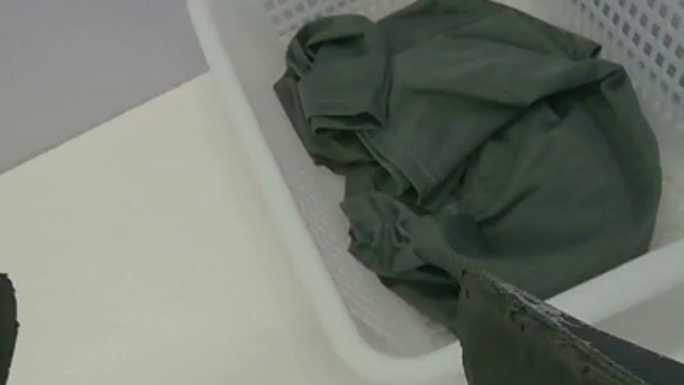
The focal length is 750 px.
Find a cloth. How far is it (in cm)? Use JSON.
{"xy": [454, 102], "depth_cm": 47.0}
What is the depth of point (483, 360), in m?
0.13
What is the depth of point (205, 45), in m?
0.51
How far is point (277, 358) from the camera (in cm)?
46.7
